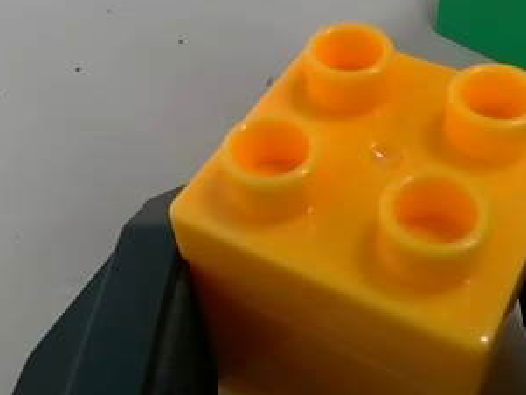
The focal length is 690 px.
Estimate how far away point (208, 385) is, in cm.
8.2
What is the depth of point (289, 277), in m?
0.07
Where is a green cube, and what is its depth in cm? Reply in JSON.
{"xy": [509, 23], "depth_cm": 14.3}
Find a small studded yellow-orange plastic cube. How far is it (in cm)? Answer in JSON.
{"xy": [359, 228], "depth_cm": 6.9}
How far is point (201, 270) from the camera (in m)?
0.07
